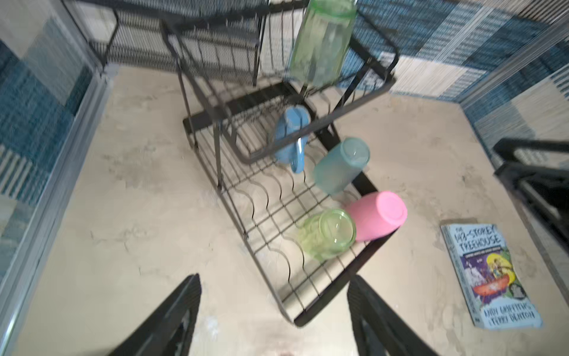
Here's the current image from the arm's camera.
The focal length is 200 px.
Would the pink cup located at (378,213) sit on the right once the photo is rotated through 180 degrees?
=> no
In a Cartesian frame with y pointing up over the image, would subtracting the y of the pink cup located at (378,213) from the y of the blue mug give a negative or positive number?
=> positive
